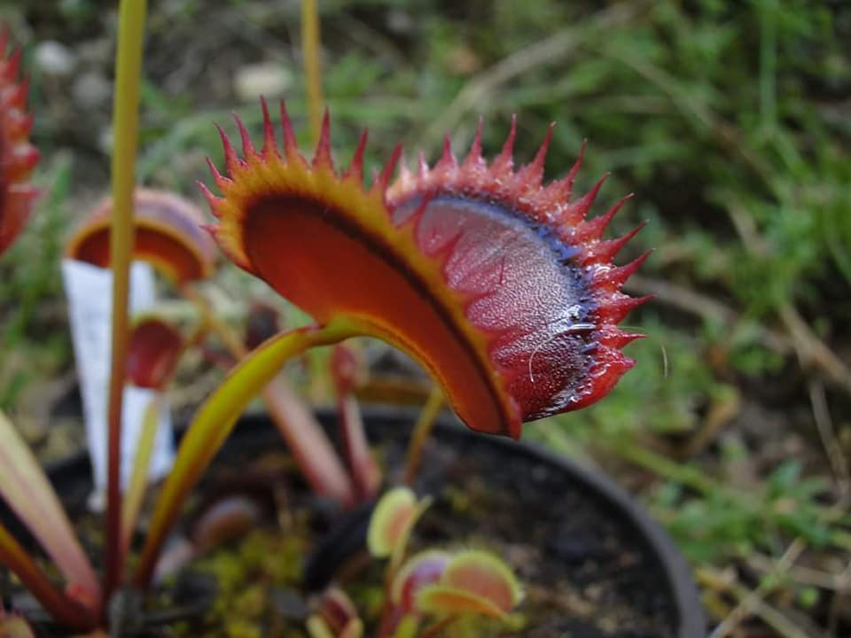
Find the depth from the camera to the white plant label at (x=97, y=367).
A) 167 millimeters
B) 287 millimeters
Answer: A
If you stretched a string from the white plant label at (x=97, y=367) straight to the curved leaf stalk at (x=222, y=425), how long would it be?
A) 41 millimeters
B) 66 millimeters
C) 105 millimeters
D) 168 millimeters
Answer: A
